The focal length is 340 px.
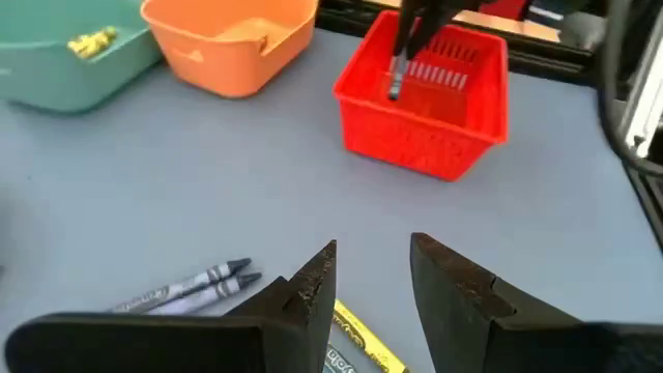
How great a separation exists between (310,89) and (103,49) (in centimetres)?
20.3

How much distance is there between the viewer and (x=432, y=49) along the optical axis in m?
0.31

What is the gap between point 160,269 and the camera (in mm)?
185

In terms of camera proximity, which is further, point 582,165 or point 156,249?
point 582,165

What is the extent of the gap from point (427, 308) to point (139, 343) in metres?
0.07

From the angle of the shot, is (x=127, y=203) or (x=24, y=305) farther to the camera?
(x=127, y=203)

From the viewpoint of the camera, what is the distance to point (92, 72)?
0.802ft

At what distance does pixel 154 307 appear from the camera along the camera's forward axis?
168 mm

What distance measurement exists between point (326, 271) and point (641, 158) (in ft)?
1.14

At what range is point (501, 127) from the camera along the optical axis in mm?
210

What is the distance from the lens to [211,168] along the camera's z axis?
0.779ft

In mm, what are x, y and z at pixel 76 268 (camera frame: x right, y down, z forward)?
(-141, 43, 181)

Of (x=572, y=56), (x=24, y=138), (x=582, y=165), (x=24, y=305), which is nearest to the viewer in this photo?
(x=24, y=305)

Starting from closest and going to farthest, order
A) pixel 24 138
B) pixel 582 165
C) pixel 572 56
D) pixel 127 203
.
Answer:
pixel 127 203 < pixel 24 138 < pixel 582 165 < pixel 572 56

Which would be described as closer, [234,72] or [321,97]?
[234,72]

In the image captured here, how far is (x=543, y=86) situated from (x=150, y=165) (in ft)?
1.27

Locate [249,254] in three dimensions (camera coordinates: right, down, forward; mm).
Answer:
(-50, 38, 197)

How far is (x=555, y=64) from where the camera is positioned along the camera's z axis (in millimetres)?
368

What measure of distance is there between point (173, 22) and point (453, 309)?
0.33 meters

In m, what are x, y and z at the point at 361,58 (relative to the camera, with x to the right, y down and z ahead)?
(0.020, -0.101, 0.257)

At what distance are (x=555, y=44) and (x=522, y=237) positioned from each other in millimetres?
296

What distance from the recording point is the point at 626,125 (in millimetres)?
305

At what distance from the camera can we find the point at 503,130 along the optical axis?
0.21 meters
